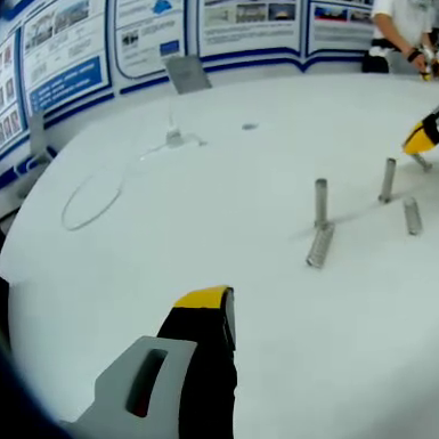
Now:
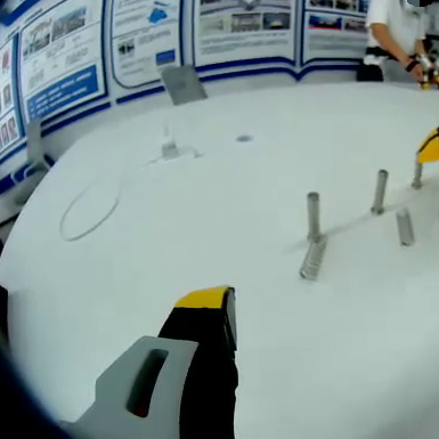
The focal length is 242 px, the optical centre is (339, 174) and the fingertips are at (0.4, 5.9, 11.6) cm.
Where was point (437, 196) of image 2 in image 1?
out of view
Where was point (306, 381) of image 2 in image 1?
[309, 373]
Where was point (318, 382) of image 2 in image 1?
[321, 375]
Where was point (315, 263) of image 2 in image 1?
[321, 251]
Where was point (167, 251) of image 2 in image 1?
[169, 241]
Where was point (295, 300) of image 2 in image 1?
[300, 289]
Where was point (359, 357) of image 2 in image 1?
[363, 349]
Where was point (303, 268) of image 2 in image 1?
[310, 256]
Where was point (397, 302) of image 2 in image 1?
[403, 293]
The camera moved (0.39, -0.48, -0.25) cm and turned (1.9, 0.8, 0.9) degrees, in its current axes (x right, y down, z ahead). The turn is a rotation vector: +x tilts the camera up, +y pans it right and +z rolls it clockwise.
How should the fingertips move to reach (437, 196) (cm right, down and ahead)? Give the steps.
In image 1: out of view, so can't triangulate
Depth by eye: about 34.2 cm
Right of the camera: about 14.6 cm
Down from the camera: about 3.3 cm
Offset = (right, down, depth) - fingertips = (14.6, 3.3, 34.2) - (0.4, 5.9, 11.6) = (14.2, -2.6, 22.6) cm
Would closing now pinch that exact spot? no
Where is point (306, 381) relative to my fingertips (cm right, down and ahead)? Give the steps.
In image 1: (309, 373)
Lens distortion: too large to triangulate
Depth by eye: about 12.6 cm
Right of the camera: about -2.4 cm
Down from the camera: about 14.9 cm
Offset = (right, down, depth) - fingertips = (-2.4, 14.9, 12.6) - (0.4, 5.9, 11.6) = (-2.8, 9.0, 1.0) cm
Would closing now pinch that exact spot? no
